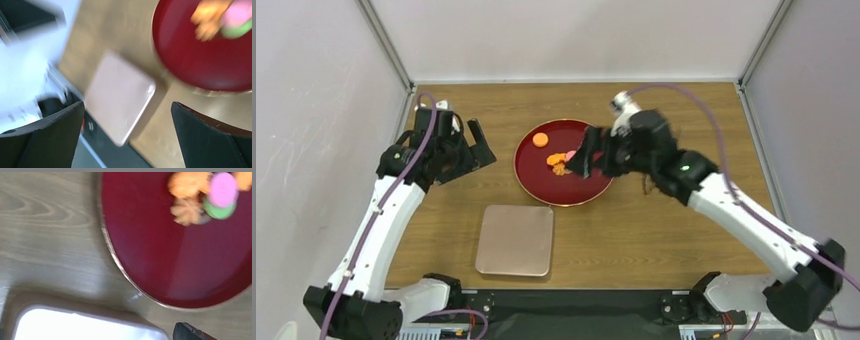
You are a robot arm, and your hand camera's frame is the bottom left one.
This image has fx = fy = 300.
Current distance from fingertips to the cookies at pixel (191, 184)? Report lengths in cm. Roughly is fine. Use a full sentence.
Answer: The separation between the fingertips and the cookies at pixel (191, 184) measures 29 cm.
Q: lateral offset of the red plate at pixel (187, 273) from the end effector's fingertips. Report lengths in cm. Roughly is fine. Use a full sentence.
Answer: The sideways correction needed to align the end effector with the red plate at pixel (187, 273) is 14 cm right.
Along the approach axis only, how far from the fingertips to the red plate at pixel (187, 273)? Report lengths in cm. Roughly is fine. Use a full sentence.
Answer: The approach-axis offset between the TCP and the red plate at pixel (187, 273) is 20 cm.
